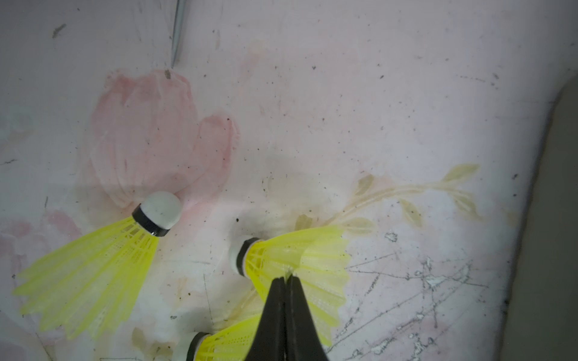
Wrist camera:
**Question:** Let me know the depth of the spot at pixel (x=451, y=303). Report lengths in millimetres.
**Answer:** 164

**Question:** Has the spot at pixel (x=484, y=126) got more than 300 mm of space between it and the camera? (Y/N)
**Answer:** N

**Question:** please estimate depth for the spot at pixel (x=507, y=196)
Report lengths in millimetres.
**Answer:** 158

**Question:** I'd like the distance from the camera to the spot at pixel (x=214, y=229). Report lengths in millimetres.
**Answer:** 159

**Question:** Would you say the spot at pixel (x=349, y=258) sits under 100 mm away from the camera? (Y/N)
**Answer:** N

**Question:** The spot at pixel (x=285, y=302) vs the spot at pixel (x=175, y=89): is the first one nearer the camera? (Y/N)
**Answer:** Y

